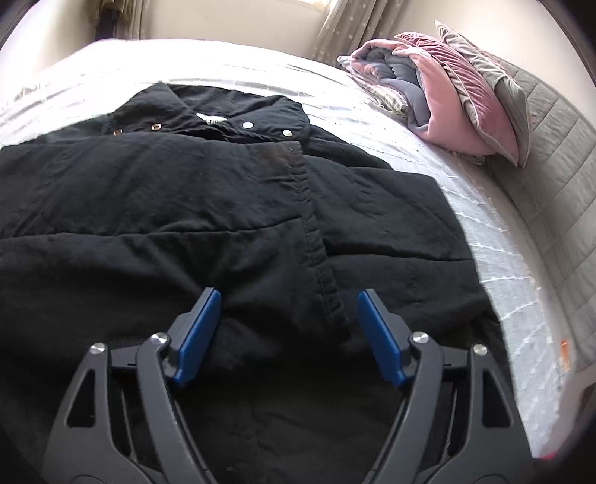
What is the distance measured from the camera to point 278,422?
3.79 inches

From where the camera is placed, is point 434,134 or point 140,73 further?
point 434,134

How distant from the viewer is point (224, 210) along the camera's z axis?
0.474 feet

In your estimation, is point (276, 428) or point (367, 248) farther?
point (367, 248)

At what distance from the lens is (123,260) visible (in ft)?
0.353

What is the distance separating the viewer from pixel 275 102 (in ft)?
1.019

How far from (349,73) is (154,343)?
51.05 inches

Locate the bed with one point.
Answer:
[495, 238]

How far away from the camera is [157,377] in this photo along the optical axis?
5.2 centimetres

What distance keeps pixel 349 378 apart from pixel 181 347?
0.351 feet

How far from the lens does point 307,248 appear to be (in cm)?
14.4

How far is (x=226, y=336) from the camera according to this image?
0.111 meters

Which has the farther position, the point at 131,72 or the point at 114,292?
the point at 131,72

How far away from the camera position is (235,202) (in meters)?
0.151

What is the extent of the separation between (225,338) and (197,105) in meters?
0.271

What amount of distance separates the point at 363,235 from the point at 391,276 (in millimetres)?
42

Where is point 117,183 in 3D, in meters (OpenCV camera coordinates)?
(-0.125, -0.038, 0.131)

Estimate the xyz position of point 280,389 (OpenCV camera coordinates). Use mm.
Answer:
(-5, 88, 111)
